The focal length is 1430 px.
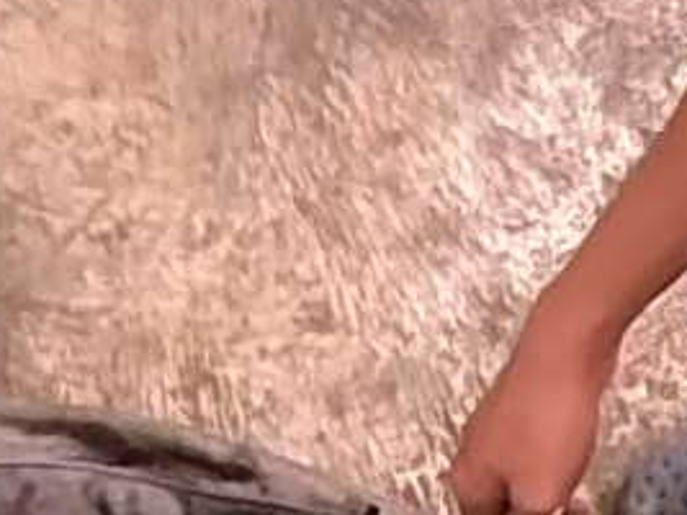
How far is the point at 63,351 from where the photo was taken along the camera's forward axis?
4.591 feet

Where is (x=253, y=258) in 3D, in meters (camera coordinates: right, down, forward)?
(-0.086, 0.002, 1.400)

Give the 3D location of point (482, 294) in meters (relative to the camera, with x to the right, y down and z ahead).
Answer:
(0.134, 0.036, 1.377)

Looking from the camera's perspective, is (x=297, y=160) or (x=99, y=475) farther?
(x=297, y=160)

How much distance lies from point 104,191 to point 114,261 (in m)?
0.071

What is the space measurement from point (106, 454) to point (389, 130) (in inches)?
24.74

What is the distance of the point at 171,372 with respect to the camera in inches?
54.69

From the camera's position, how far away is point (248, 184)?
4.656 feet

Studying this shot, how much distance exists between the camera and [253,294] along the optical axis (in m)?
1.387

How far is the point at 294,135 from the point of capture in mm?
1436

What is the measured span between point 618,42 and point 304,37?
0.313 metres

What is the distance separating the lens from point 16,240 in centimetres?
143.0

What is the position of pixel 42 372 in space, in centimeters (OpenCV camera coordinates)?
(-28.5, 11.0, 139.0)

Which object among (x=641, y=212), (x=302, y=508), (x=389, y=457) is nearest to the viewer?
(x=641, y=212)

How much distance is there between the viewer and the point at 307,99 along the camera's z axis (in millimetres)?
1444

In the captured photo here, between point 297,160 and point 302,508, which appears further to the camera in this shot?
point 297,160

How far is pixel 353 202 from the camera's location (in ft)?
4.584

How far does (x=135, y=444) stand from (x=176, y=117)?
2.172 ft

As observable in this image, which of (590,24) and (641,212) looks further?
(590,24)

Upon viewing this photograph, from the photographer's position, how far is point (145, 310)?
1398 millimetres

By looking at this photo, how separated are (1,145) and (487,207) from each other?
48.7cm

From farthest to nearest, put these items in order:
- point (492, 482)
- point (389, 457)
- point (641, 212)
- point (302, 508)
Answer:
point (389, 457), point (302, 508), point (492, 482), point (641, 212)

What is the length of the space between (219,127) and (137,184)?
0.098 meters
